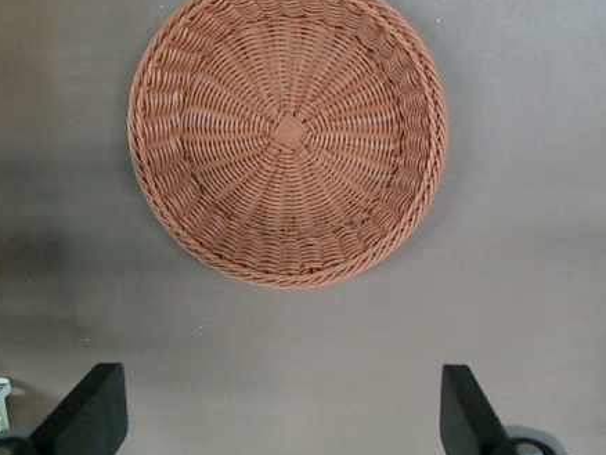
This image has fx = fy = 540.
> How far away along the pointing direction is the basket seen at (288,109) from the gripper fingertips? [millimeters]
Roughly 376 mm.
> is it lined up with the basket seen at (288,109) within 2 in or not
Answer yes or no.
No.
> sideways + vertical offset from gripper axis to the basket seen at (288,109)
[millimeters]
24 mm to the left, then 80 mm up.
